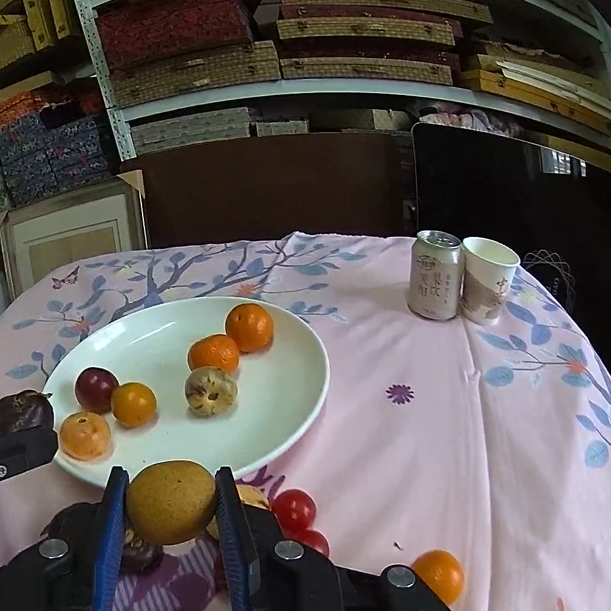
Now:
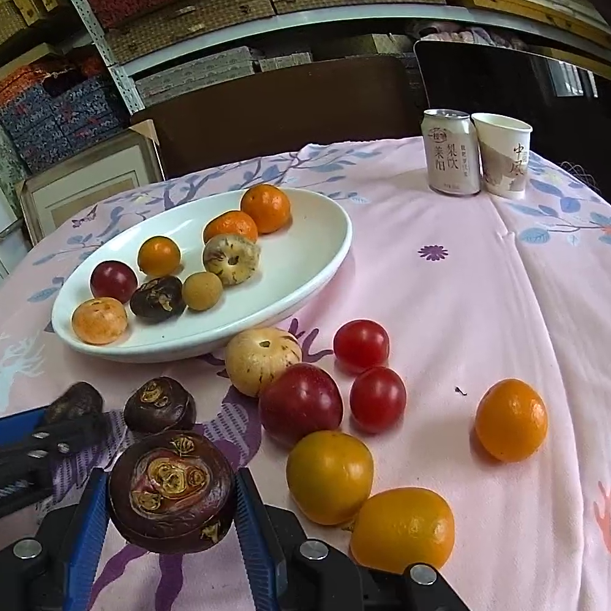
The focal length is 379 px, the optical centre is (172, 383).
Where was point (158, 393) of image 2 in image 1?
[142, 529]
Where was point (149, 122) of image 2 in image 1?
[138, 173]
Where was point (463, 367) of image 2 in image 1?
[405, 522]
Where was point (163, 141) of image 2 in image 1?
[149, 193]
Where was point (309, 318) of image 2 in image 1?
[278, 464]
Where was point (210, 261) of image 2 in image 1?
[192, 395]
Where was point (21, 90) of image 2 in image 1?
[18, 116]
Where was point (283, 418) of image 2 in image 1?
hidden
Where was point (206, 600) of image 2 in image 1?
out of view
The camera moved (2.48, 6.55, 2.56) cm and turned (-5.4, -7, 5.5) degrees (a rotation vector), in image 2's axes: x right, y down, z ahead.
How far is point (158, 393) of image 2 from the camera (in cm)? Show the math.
In image 1: (142, 529)
Lens distortion: too large to triangulate
Depth ≈ 20.9 cm
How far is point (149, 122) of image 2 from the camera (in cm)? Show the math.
In image 1: (138, 173)
Lens distortion: too large to triangulate
Depth ≈ 100.1 cm
